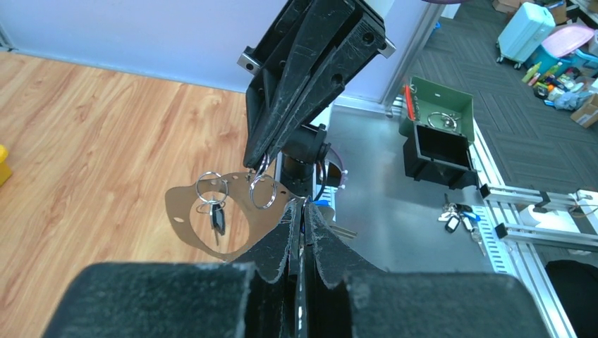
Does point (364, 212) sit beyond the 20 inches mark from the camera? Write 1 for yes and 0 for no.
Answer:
1
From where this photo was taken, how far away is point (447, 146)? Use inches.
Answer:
29.9 inches.
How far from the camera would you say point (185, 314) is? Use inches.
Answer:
1.2 inches.
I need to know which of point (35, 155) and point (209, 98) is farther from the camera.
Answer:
Point (209, 98).
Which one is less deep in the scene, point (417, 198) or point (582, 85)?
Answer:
Point (417, 198).
